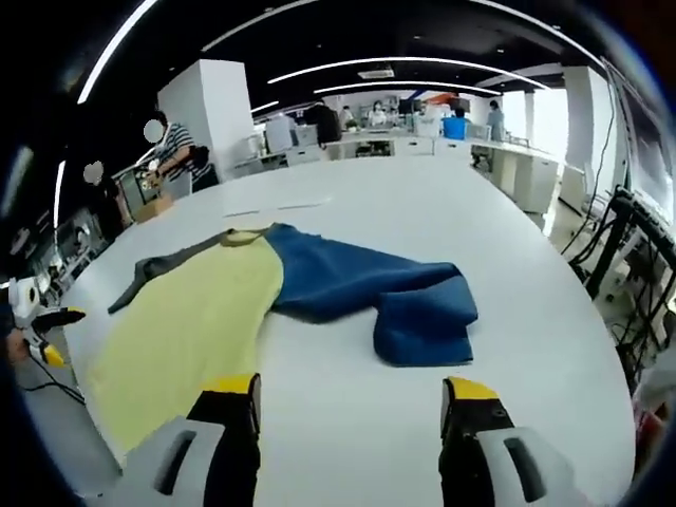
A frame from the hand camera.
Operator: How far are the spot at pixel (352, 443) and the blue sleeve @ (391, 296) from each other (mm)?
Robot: 123 millimetres.
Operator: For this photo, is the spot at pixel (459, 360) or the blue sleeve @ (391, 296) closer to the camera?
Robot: The spot at pixel (459, 360).
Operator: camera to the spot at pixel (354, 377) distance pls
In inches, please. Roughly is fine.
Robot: 6 inches.
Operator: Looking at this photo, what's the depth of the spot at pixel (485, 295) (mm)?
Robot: 187 millimetres.
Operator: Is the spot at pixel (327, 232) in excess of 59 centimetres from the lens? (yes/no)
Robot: No.
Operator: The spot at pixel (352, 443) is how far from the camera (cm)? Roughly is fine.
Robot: 12 centimetres.
